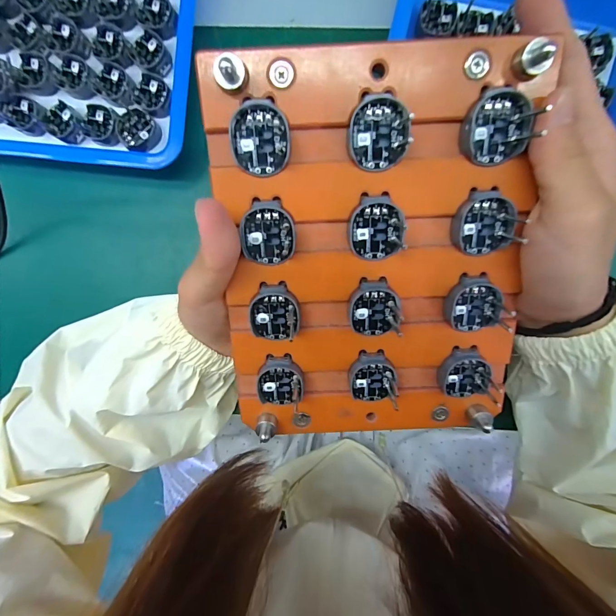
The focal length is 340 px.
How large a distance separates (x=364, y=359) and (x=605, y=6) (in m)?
0.30

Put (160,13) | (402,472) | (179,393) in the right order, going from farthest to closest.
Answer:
(402,472) > (160,13) > (179,393)

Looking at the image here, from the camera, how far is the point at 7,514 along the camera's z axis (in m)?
0.21

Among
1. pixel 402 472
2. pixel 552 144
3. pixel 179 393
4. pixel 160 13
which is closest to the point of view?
pixel 552 144

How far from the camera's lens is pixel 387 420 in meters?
0.20

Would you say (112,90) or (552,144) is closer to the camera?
(552,144)

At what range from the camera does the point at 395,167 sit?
0.497 feet

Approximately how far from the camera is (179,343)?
204 mm

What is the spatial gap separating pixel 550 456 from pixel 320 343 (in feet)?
0.59

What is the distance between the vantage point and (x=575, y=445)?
0.676 ft

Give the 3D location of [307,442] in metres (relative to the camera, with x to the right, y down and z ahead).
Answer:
(-0.001, 0.172, 0.436)

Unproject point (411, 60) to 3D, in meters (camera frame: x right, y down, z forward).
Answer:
(0.042, -0.101, 0.139)

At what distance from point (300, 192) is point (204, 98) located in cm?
5.5

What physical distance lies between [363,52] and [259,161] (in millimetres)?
60

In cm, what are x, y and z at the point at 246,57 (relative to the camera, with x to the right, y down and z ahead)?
(-2.5, -10.2, 13.8)

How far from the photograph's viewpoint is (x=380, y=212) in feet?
0.52

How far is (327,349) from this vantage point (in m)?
0.18

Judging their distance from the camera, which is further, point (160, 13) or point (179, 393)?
point (160, 13)

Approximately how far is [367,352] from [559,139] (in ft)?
0.41

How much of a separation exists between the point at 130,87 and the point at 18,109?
87 millimetres

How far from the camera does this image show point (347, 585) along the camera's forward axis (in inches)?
9.34

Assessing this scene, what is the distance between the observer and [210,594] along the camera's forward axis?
0.15 m

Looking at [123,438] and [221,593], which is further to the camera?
[123,438]
